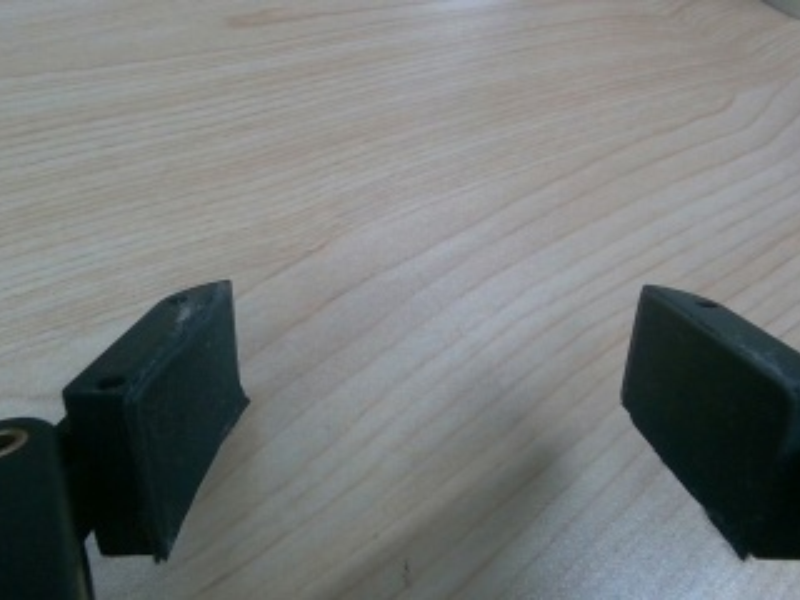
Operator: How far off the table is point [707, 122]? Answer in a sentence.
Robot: It's 0.0 in up.
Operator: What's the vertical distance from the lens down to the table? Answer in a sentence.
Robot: The camera is at 4.2 in.
